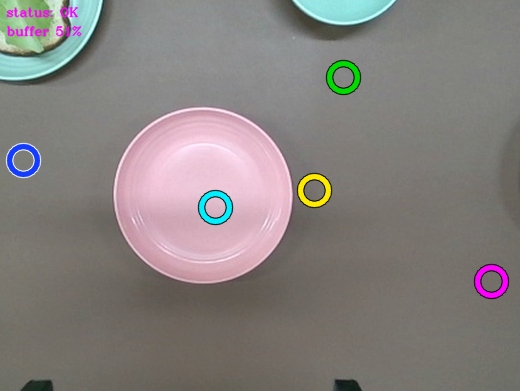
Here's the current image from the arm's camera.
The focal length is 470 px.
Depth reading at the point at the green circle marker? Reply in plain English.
The estimated depth of the point at the green circle marker from the camera is 54.0 centimetres.

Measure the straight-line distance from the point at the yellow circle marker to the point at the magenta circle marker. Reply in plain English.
Straight-line distance, the point at the yellow circle marker to the point at the magenta circle marker: 24.8 centimetres.

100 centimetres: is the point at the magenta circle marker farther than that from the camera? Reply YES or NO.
NO

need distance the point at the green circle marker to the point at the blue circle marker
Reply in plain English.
Taking depth into account, the point at the green circle marker and the point at the blue circle marker are 37.5 centimetres apart.

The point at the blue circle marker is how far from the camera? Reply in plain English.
Seen from the camera, the point at the blue circle marker lies at a depth of 52.5 centimetres.

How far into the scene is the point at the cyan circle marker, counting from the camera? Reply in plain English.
From the viewpoint of this photo, the point at the cyan circle marker is 54.5 centimetres away.

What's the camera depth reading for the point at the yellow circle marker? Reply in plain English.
The camera sees the point at the yellow circle marker at a depth of 55.8 centimetres.

